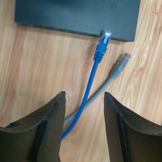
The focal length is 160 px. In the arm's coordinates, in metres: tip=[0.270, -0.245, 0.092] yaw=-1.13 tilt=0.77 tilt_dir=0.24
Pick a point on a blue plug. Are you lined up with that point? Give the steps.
Blue plug: at (105, 40)
Where the gripper would land if it went straight down: (74, 83)
Offset right in the image ~ 0.036 m
Offset up in the image ~ 0.062 m
Image right, in the arm's axes = (cos(yaw), sin(yaw)) = (cos(-1.13), sin(-1.13)) = (0.427, -0.904)
Image up, in the arm's axes = (-sin(yaw), cos(yaw)) = (0.904, 0.427)
Move = offset right * image right + offset up * image up = 0.036 * (0.427, -0.904) + 0.062 * (0.904, 0.427) = (0.071, -0.006) m
Goal = tip + move = (0.270, -0.245) + (0.071, -0.006) = (0.341, -0.251) m
Distance to move = sqrt(0.071**2 + (-0.006)**2) = 0.071 m
Lined up (within 0.02 m)? 0.071 >= 0.02, so no
